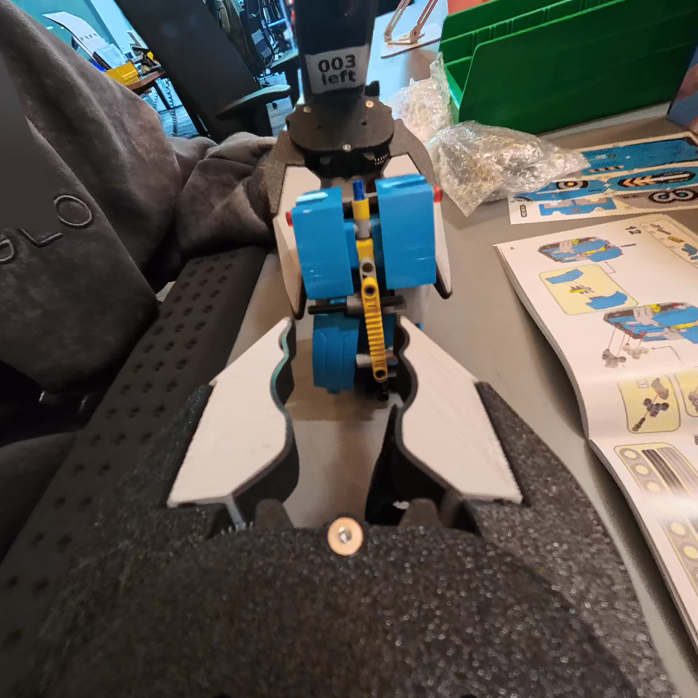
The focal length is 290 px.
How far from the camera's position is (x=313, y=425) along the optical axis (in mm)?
208

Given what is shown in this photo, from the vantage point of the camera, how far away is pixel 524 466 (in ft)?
0.22

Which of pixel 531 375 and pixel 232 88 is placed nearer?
pixel 531 375

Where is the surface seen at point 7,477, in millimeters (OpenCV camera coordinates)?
(-237, 89, 203)

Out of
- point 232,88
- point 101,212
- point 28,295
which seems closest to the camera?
point 28,295

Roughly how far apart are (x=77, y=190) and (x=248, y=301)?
0.513 feet

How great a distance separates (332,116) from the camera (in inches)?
7.92

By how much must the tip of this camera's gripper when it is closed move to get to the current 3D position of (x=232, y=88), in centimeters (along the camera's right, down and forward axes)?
(-42.5, -93.5, 91.5)

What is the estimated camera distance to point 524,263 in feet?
0.80

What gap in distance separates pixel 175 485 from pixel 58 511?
0.701 feet

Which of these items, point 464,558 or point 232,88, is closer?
point 464,558

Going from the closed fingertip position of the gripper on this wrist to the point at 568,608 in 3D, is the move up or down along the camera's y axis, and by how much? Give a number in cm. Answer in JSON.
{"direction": "down", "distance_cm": 5.3}

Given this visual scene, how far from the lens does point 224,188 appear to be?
0.31 meters

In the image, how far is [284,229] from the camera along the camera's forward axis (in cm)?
17.7

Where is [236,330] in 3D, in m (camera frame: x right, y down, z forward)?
(-0.109, -0.018, 0.284)

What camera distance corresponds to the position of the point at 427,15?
29.61 inches

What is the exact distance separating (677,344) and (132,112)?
0.48 metres

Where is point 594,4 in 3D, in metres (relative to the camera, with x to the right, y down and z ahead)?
(0.336, -0.471, 0.401)

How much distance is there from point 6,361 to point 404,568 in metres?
0.30

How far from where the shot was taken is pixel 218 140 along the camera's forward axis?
38.11 inches

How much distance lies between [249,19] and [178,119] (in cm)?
138.2

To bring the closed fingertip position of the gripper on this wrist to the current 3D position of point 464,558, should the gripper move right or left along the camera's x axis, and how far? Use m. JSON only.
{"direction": "right", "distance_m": 0.020}

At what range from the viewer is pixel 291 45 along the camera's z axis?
13.654 ft

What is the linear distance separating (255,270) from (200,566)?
12.61 inches

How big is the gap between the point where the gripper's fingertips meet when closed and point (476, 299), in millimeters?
140

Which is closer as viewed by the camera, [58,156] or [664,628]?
[664,628]

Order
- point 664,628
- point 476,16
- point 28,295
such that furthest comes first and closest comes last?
point 476,16 > point 28,295 > point 664,628
